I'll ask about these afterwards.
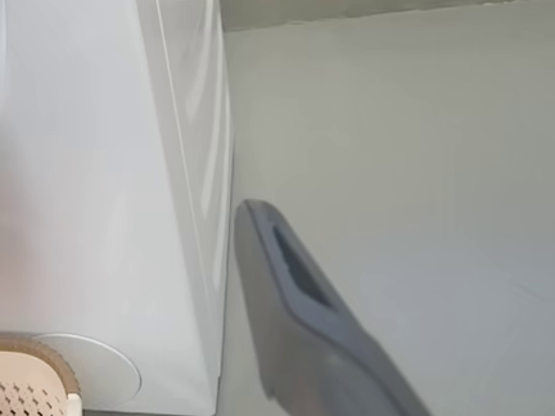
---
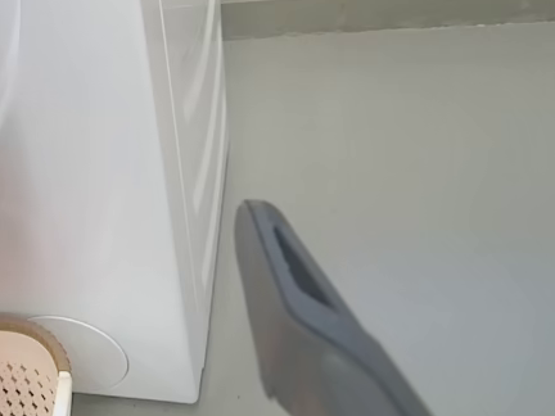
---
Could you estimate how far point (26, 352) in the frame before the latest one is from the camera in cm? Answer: roughly 44.3 cm
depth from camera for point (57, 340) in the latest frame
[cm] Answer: roughly 49.2 cm
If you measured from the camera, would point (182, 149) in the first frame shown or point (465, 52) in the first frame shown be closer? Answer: point (182, 149) in the first frame shown
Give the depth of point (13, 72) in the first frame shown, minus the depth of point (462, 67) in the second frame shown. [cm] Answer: -72.3 cm
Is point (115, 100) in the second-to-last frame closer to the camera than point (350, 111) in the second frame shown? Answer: yes
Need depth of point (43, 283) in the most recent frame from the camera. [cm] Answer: roughly 44.9 cm
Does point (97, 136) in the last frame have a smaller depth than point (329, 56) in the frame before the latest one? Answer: yes
